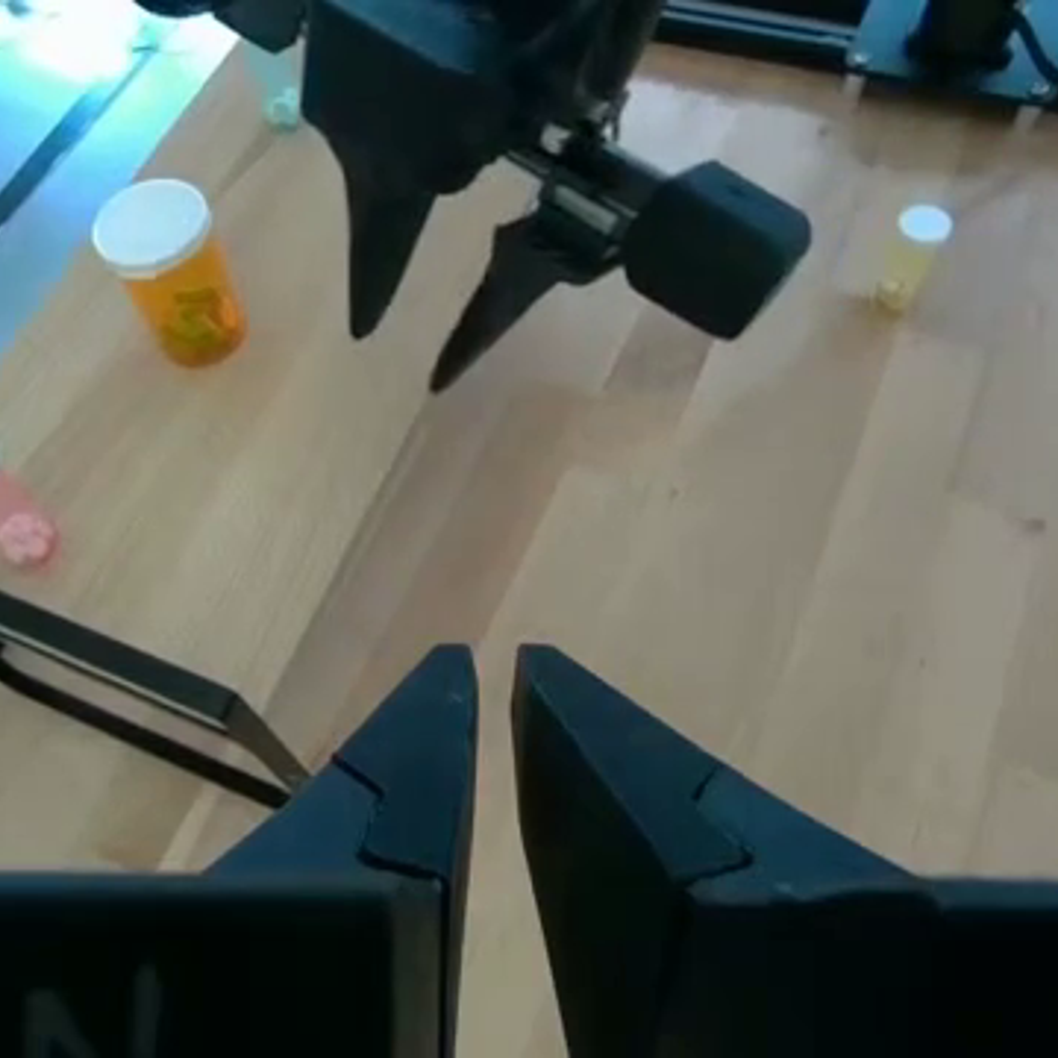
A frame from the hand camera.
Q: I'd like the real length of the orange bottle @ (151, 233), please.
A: 0.075 m
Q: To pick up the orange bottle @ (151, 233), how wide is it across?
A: 0.039 m
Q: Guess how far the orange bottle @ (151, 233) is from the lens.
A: 0.360 m
